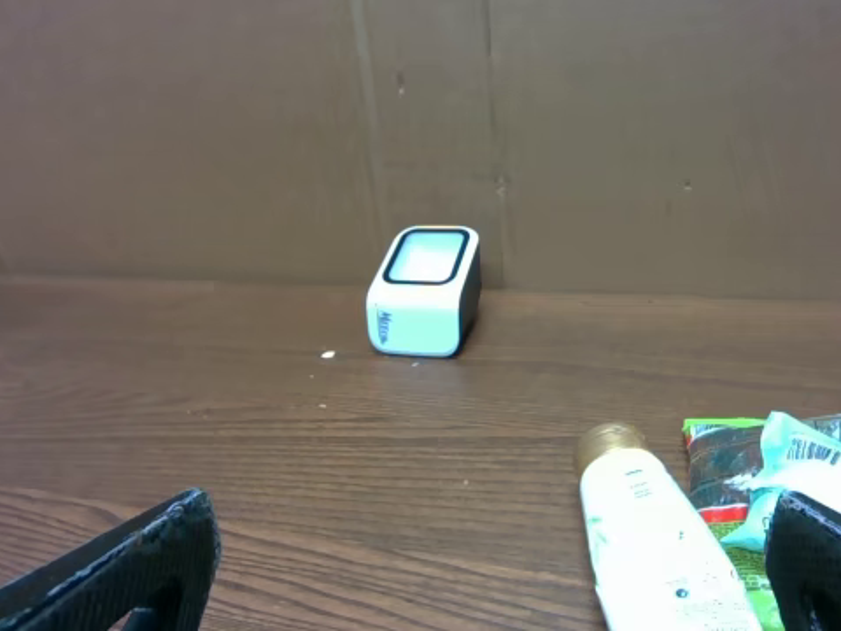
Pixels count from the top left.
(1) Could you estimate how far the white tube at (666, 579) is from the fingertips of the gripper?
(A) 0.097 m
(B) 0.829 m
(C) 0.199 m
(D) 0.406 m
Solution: C
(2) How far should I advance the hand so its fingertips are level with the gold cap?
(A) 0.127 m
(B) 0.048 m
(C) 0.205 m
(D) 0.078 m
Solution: C
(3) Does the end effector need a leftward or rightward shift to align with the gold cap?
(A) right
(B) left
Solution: A
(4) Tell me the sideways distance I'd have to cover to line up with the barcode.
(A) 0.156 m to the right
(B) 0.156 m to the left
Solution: A
